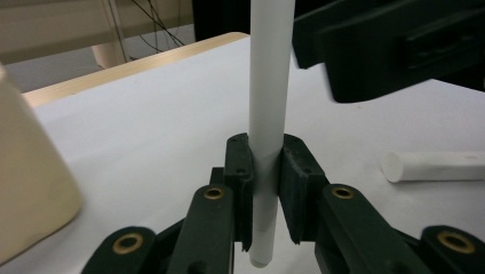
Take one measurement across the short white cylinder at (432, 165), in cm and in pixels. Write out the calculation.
Physical span ≈ 2.5 cm
Opposite edges: (432, 151), (433, 180)
Span in the image = √((433 - 432)² + (180 - 151)²) = 29 px
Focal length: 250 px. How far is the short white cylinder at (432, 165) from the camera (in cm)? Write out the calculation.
Distance = focal length · physical span / span in the image = 250 · 2.5 / 29 = 21.6 cm
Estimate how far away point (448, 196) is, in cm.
20.8
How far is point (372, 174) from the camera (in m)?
0.228
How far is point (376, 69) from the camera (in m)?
0.070
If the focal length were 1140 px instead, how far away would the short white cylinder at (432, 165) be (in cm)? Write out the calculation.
Distance = focal length · physical span / span in the image = 1140 · 2.5 / 29 = 98.3 cm
